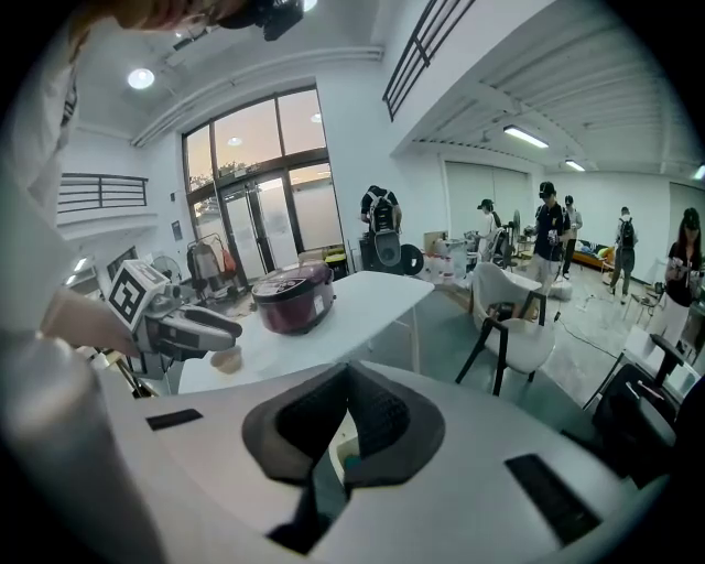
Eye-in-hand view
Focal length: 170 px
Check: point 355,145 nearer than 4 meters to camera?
yes
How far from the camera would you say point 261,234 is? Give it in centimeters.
333.7 centimeters
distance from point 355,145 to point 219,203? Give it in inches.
123.0 inches
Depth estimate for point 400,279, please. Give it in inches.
39.4 inches
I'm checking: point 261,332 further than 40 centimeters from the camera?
yes
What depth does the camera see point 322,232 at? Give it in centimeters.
349.5 centimeters
